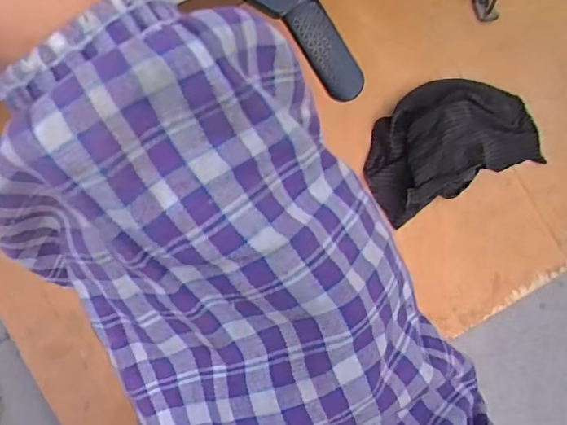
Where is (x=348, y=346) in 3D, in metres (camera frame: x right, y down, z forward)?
(0.017, 0.036, 0.136)

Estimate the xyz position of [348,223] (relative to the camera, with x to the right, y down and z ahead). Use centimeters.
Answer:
(1.8, 0.3, 13.9)

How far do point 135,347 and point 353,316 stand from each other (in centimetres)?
6.8

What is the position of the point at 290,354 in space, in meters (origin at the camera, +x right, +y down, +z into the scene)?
(0.002, 0.039, 0.138)

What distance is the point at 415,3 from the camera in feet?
2.175

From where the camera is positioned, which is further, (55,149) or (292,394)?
(292,394)

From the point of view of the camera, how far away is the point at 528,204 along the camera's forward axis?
0.683 metres

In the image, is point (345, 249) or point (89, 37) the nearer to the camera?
point (89, 37)

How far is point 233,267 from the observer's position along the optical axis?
0.410 ft

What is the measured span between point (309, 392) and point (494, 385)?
70.1 centimetres

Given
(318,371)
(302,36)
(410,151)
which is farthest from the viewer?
(410,151)

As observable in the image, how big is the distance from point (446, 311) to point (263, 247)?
610 mm

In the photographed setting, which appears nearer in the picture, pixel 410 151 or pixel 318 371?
pixel 318 371

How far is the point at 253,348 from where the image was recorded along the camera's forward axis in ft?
0.469

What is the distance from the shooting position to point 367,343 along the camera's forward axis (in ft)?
0.457

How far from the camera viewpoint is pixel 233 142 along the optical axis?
0.396 feet

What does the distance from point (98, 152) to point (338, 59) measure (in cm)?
37.5

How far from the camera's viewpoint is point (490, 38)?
665mm

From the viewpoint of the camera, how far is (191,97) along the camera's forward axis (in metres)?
0.112

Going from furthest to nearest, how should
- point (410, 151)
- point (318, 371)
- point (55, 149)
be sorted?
1. point (410, 151)
2. point (318, 371)
3. point (55, 149)

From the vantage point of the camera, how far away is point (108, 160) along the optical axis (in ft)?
0.354

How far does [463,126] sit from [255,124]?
0.569m

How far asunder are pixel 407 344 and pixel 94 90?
11.3 centimetres
